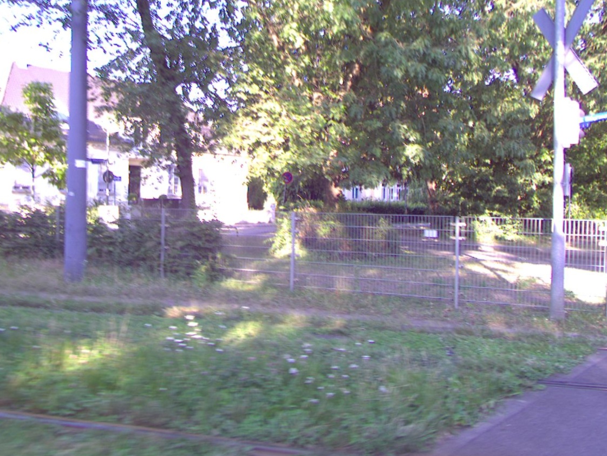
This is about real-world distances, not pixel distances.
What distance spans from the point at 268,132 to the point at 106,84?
327 centimetres

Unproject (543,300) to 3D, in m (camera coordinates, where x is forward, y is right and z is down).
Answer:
(8.63, 3.50, 1.02)

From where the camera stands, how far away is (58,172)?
20506mm

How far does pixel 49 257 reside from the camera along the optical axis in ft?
34.8

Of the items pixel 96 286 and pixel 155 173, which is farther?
pixel 155 173

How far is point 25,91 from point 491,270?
61.2 ft

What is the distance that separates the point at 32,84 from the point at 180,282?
1632 cm

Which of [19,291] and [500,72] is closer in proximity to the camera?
[19,291]

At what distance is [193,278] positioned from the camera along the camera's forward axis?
8.85 metres

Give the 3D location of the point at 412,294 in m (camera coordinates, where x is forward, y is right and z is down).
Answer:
(8.89, 1.68, 1.00)

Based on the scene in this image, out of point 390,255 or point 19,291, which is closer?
point 19,291

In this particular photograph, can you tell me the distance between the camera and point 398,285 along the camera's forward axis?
9.57 m

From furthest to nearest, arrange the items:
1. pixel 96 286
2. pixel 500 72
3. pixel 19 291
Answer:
pixel 500 72, pixel 96 286, pixel 19 291

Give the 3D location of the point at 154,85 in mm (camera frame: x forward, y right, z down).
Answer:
(9652, -2786, -2558)

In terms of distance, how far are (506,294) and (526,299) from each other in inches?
14.2

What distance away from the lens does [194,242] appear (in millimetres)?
9746

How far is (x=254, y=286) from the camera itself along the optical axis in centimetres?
919

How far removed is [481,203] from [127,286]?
17285 mm

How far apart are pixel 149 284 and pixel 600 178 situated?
27.7 m

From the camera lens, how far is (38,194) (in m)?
11.4

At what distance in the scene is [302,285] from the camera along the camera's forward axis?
31.2 ft

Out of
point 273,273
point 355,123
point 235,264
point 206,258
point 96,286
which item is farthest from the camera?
point 355,123

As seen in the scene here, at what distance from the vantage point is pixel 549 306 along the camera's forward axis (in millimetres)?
8315
